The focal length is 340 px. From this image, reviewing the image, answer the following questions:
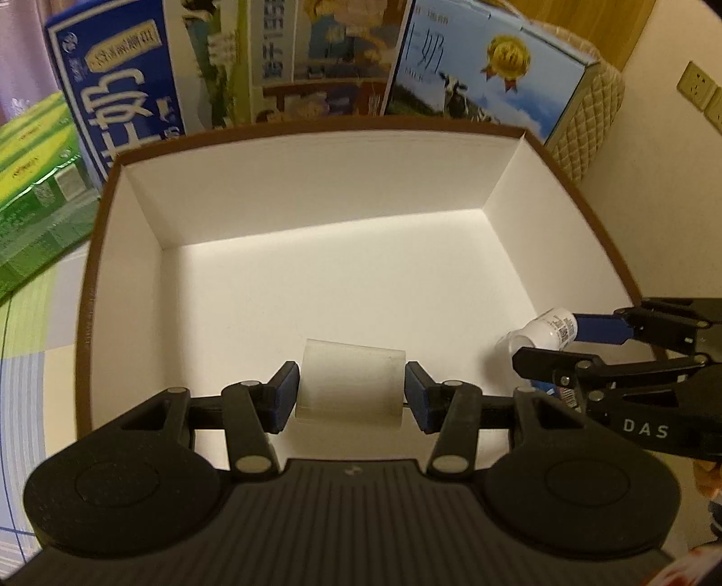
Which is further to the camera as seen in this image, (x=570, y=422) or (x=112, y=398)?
(x=112, y=398)

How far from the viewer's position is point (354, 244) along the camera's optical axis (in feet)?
0.965

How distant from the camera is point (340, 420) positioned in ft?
0.444

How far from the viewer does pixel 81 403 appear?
10.1 cm

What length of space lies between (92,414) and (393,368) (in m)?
0.136

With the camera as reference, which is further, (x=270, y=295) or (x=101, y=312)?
(x=270, y=295)

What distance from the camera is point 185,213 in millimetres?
236

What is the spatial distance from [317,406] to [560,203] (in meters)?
0.245

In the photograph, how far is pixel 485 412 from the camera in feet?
0.286

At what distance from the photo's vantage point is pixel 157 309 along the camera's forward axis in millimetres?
225

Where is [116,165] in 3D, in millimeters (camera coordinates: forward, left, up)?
(168, 154, 81)

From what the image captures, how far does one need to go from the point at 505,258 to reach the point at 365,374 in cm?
23.8

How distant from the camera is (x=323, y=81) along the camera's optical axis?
22.9 cm

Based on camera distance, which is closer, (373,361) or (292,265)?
(373,361)

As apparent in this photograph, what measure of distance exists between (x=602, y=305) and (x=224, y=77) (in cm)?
33.5

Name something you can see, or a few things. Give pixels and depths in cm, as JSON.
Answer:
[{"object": "brown-rimmed white box", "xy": [316, 180], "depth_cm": 24.9}, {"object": "white plug-in charger", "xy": [349, 385], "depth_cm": 14.0}]

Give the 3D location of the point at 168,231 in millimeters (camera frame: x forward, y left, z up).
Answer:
(245, 151, 48)

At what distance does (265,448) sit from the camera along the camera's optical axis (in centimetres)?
6.6
